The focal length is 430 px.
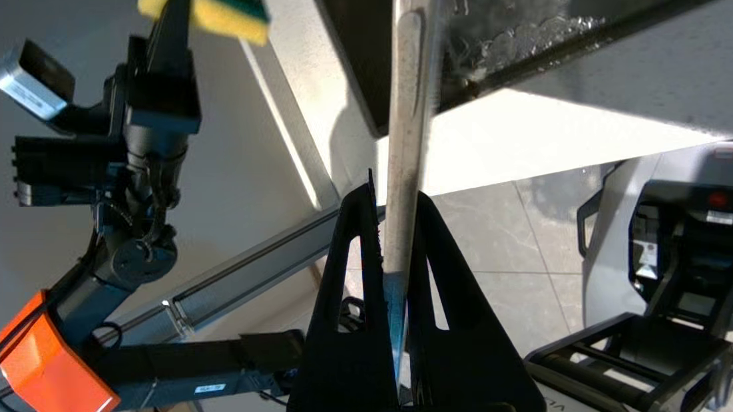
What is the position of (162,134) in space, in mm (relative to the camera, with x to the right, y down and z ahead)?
(-159, -56, 329)

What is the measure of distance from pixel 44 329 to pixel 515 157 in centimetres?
49.2

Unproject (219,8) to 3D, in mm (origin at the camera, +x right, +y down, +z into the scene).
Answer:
(-105, -140, 302)

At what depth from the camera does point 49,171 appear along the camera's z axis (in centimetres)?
33.1

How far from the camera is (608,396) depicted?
55.0 centimetres

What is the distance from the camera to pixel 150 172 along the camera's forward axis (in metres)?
0.356

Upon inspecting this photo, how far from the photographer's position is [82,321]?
1.298ft

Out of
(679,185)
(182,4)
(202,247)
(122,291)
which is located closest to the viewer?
(182,4)

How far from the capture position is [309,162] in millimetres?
762

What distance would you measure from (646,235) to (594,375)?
0.569 metres

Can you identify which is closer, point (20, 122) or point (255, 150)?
point (20, 122)

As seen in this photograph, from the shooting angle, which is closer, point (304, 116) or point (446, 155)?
point (446, 155)

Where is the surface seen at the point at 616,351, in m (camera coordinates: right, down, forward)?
(0.448, 0.261, 0.785)

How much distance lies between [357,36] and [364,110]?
113 mm

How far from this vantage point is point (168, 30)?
0.302m

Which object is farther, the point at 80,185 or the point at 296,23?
the point at 296,23

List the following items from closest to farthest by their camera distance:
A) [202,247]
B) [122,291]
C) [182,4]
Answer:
[182,4] → [122,291] → [202,247]

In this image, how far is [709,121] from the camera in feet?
1.109

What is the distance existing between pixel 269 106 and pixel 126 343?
0.441 metres

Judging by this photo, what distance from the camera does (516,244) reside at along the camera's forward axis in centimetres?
161.8

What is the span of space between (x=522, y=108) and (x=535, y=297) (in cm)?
137.1

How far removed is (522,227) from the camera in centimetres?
156.5

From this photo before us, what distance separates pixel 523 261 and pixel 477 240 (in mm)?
207
